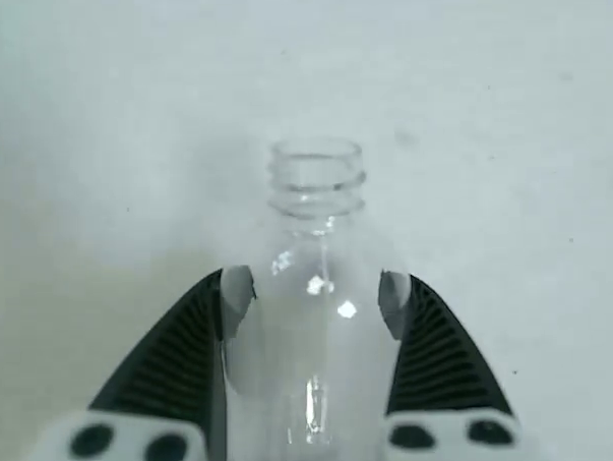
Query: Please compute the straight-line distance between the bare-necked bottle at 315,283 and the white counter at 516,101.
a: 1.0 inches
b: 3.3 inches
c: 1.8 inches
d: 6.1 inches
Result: b
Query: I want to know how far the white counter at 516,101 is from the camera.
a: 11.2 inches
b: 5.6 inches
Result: b
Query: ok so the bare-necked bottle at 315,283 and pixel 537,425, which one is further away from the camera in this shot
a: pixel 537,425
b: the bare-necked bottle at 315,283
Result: a
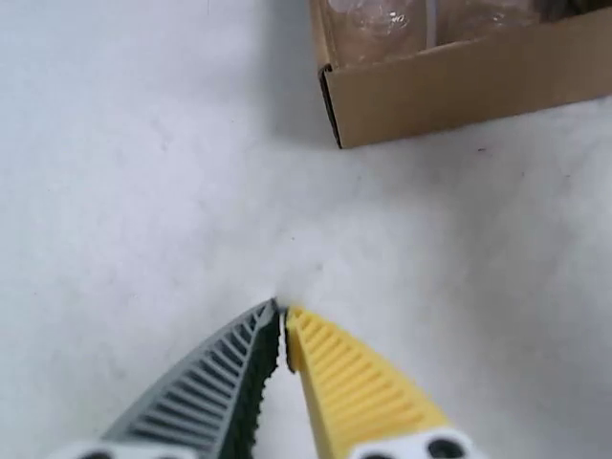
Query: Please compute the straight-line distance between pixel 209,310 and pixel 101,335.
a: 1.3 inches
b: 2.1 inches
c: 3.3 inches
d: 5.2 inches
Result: b
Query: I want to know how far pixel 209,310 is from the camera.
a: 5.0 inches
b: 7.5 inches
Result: b
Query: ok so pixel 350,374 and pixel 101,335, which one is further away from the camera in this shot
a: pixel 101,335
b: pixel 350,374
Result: a
